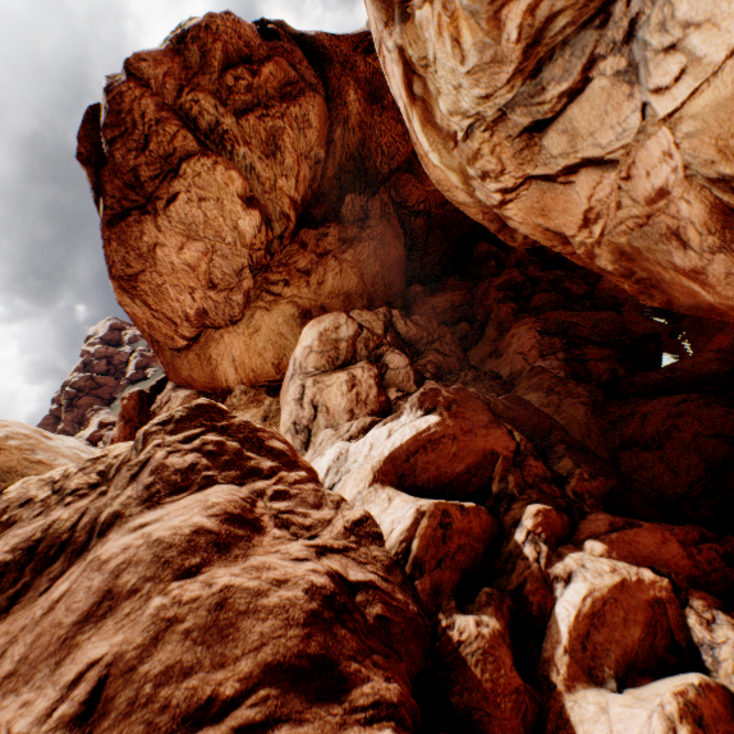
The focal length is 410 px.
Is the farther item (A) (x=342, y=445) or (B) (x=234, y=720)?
(A) (x=342, y=445)

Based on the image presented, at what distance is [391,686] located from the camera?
7864mm

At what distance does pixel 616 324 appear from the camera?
3155cm

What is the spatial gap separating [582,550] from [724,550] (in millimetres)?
4013

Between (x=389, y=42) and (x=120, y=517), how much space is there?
18.0 m

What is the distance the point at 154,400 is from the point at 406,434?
35649 millimetres

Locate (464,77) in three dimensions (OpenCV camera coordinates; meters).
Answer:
(2.80, -8.32, 12.14)

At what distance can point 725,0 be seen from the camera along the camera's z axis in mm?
6311

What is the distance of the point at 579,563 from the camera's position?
1118cm

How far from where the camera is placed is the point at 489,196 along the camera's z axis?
1468 cm

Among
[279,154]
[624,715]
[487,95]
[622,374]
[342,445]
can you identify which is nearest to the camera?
[624,715]

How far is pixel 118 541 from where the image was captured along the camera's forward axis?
35.6 ft

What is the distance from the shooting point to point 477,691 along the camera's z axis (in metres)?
9.58

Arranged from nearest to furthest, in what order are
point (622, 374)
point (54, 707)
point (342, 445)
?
point (54, 707) → point (342, 445) → point (622, 374)

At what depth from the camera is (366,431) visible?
18.3 metres

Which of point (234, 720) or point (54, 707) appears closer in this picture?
point (234, 720)

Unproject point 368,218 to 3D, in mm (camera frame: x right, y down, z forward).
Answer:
(126, -12919, 36147)

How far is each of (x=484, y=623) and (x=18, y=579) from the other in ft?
43.0

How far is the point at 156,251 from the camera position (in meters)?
26.9

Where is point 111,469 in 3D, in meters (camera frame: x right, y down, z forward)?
(-9.26, 3.75, 14.50)

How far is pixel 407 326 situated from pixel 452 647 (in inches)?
921

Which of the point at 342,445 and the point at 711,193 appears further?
the point at 342,445

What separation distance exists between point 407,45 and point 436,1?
8.35 ft
